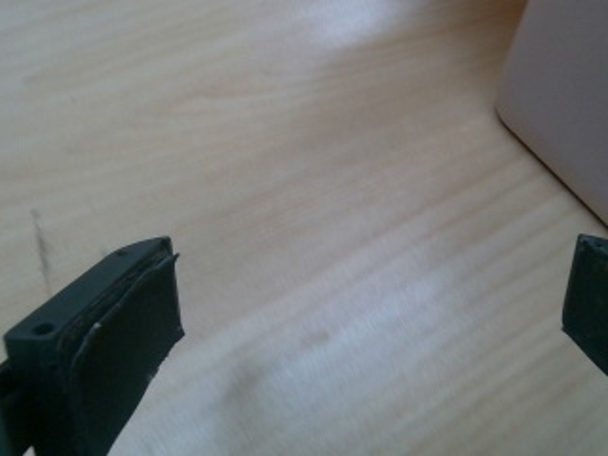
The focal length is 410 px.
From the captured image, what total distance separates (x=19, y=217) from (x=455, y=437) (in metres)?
0.18

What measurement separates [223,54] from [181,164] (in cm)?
7.1

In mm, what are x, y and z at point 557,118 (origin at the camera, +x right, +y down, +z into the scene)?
(96, -42, 151)

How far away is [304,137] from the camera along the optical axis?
0.18 meters

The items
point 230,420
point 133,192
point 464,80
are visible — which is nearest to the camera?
point 230,420

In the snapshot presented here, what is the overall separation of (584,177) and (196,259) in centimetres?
15.0

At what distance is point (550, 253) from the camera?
15.0cm

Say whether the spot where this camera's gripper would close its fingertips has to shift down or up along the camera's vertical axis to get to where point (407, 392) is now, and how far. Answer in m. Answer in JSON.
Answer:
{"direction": "down", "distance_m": 0.045}

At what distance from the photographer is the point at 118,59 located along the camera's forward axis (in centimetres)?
21.3

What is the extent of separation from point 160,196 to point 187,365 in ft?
0.23

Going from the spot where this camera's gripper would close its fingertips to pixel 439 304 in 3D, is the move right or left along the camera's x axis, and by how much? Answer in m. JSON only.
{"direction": "right", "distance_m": 0.032}

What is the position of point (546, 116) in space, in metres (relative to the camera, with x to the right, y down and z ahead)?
(0.095, -0.043, 0.155)

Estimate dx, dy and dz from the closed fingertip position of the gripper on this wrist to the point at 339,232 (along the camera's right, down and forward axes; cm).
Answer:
(-0.2, -0.6, 4.5)

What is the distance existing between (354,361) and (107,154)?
135 mm

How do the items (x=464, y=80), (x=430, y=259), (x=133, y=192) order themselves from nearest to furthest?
(x=430, y=259)
(x=133, y=192)
(x=464, y=80)

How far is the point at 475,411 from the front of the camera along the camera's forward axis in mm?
125

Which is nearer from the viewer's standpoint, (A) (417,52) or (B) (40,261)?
(B) (40,261)

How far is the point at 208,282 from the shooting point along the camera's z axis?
0.15 m

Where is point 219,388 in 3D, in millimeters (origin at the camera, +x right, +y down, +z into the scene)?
(-27, 51, 133)

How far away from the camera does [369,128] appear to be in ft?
0.60

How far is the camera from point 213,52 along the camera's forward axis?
213mm

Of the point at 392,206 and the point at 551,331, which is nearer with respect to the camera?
the point at 551,331

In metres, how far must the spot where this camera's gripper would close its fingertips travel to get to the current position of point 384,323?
0.04

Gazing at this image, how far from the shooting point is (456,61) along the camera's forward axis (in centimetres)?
20.2

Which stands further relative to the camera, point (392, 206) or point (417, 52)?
point (417, 52)

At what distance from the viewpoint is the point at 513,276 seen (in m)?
0.15

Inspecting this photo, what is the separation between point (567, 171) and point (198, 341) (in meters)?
0.15
